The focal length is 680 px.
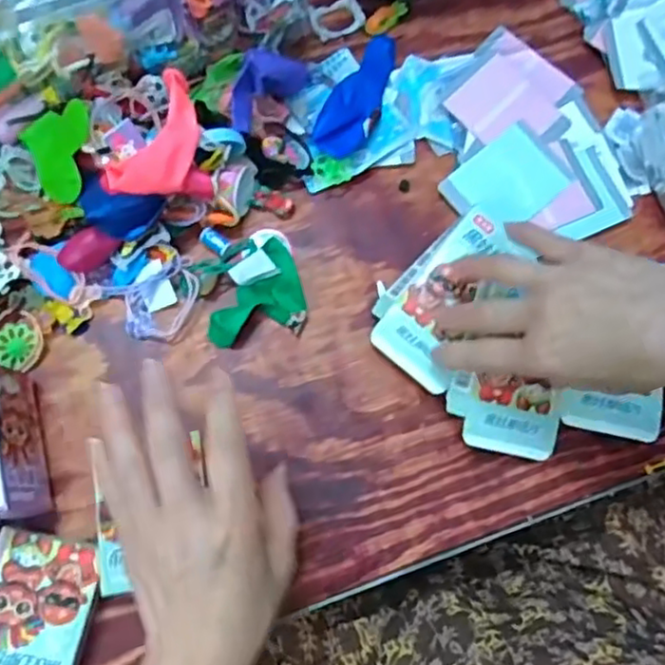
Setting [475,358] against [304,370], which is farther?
[304,370]

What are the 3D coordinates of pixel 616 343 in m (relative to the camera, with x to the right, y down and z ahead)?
(0.147, 0.006, 0.350)

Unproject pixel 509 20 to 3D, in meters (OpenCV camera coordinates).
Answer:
(0.150, -0.264, 0.573)

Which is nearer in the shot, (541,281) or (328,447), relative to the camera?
(541,281)

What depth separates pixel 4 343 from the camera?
47.2 centimetres

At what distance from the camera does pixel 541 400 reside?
452 millimetres

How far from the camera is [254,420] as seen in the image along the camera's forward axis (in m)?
0.469

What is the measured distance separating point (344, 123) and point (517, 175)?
0.447 feet

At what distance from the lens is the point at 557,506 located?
1.523ft

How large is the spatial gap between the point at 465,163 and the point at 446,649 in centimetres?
34.3

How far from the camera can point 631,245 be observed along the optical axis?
1.676 ft

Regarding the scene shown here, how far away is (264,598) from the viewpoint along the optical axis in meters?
0.342

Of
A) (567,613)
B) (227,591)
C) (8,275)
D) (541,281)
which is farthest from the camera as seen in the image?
(8,275)

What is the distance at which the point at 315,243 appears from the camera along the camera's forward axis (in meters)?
0.505

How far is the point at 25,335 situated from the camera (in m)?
0.472

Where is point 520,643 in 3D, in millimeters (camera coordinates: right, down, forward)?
(112, 185, 403)

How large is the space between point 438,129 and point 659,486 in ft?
1.055

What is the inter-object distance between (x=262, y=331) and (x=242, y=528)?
179 mm

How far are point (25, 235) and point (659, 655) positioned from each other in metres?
0.491

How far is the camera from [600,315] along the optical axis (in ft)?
1.166

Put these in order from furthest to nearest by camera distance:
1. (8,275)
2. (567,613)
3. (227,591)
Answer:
1. (8,275)
2. (567,613)
3. (227,591)

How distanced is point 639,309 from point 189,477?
0.798ft

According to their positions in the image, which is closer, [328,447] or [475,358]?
[475,358]
